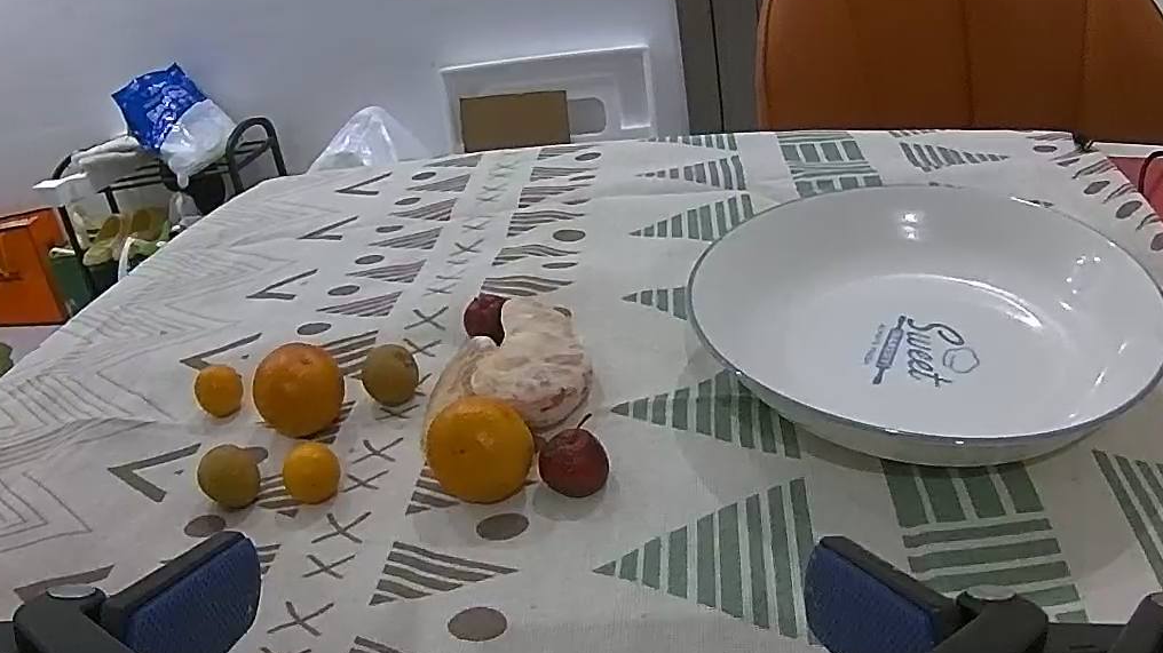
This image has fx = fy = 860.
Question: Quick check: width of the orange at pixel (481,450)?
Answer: 39 mm

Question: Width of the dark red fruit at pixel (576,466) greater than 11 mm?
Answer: yep

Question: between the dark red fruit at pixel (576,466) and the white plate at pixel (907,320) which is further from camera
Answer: the white plate

